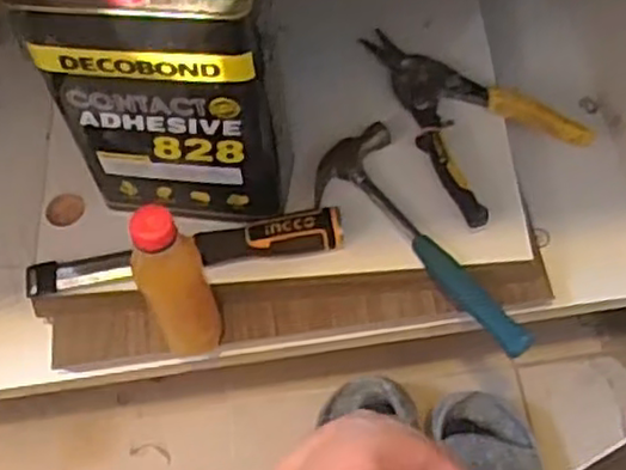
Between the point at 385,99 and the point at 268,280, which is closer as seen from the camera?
the point at 268,280

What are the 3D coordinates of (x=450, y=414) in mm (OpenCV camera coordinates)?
(133, 173, 782)

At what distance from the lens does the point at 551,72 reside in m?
0.872

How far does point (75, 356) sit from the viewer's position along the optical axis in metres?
0.708

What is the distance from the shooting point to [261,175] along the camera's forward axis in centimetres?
70.3

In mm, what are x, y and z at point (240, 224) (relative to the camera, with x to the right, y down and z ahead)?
(-62, -9, 709)

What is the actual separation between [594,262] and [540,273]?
0.193ft

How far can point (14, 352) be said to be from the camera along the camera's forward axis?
745mm

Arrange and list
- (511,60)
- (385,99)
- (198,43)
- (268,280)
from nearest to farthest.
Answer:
(198,43), (268,280), (385,99), (511,60)

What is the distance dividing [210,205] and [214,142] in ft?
0.278

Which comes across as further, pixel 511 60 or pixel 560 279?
pixel 511 60

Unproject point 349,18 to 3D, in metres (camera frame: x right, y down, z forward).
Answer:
(0.038, -0.224, 0.870)

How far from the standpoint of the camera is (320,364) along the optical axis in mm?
839

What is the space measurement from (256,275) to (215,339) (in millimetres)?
64

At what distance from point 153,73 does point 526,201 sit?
0.362 metres

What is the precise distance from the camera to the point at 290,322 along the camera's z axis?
0.714m

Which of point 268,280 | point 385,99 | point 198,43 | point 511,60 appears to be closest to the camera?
point 198,43

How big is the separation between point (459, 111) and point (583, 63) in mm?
177

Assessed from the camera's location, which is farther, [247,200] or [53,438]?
[53,438]

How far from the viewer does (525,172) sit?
0.771m

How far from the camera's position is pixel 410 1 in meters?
0.888

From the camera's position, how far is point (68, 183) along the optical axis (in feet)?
2.563

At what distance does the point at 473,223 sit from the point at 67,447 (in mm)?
463
